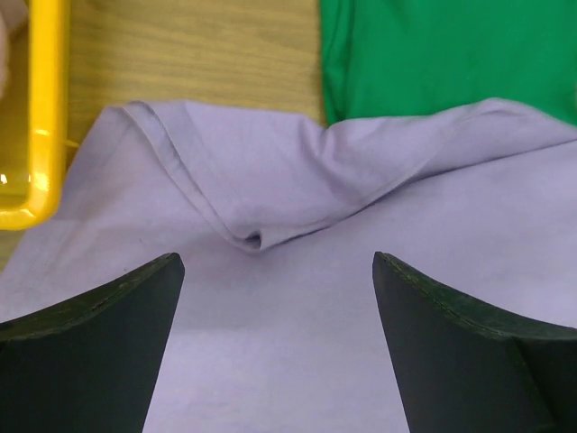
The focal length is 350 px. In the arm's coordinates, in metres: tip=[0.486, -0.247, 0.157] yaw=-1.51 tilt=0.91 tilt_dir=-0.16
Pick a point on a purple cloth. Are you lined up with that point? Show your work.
Purple cloth: pixel (462, 191)
Spot straight below the gripper: (240, 242)
Offset right in the image ≈ 0.195 m
Offset up in the image ≈ 0.040 m
Image right, in the arm's axes = (cos(yaw), sin(yaw)) = (cos(-1.51), sin(-1.51)) = (0.061, -0.998)
Image up, in the arm's axes = (-sin(yaw), cos(yaw)) = (0.998, 0.061)
Move = offset right × image right + offset up × image up = 0.195 × (0.061, -0.998) + 0.040 × (0.998, 0.061) = (0.052, -0.192) m
Goal = tip + move = (0.486, -0.247) + (0.052, -0.192) = (0.538, -0.439) m
Length of the move = √(0.052² + (-0.192)²) = 0.199 m
Lined up (within 0.02 m)? 0.199 ≥ 0.02, so no
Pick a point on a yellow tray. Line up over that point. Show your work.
Yellow tray: pixel (32, 105)
Spot straight below the gripper: (240, 242)
Offset right in the image ≈ -0.114 m
Offset up in the image ≈ 0.076 m
Image right, in the arm's axes = (cos(yaw), sin(yaw)) = (cos(-1.51), sin(-1.51)) = (0.061, -0.998)
Image up, in the arm's axes = (-sin(yaw), cos(yaw)) = (0.998, 0.061)
Move = offset right × image right + offset up × image up = -0.114 × (0.061, -0.998) + 0.076 × (0.998, 0.061) = (0.069, 0.118) m
Goal = tip + move = (0.486, -0.247) + (0.069, 0.118) = (0.555, -0.129) m
Length of the move = √(0.069² + 0.118²) = 0.137 m
Lined up to begin with (within 0.02 m)? 0.137 ≥ 0.02, so no
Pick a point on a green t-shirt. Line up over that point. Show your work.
Green t-shirt: pixel (401, 58)
Spot straight below the gripper: (240, 242)
Offset right in the image ≈ 0.118 m
Offset up in the image ≈ 0.137 m
Image right, in the arm's axes = (cos(yaw), sin(yaw)) = (cos(-1.51), sin(-1.51)) = (0.061, -0.998)
Image up, in the arm's axes = (-sin(yaw), cos(yaw)) = (0.998, 0.061)
Move = offset right × image right + offset up × image up = 0.118 × (0.061, -0.998) + 0.137 × (0.998, 0.061) = (0.144, -0.109) m
Goal = tip + move = (0.486, -0.247) + (0.144, -0.109) = (0.630, -0.356) m
Length of the move = √(0.144² + (-0.109)²) = 0.181 m
Lined up to begin with (within 0.02 m)? 0.181 ≥ 0.02, so no
